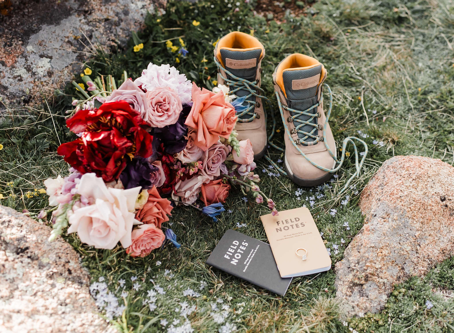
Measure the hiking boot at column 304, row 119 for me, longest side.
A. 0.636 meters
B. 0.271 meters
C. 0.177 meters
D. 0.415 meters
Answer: B
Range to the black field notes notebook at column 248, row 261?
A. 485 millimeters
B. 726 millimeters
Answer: B
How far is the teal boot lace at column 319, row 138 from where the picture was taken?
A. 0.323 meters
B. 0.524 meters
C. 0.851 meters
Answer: C
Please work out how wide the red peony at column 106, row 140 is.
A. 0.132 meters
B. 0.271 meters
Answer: A
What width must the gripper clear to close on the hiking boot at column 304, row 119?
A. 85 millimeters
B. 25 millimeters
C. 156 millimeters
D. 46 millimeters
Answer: A
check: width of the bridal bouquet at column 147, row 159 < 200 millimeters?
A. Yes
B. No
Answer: B
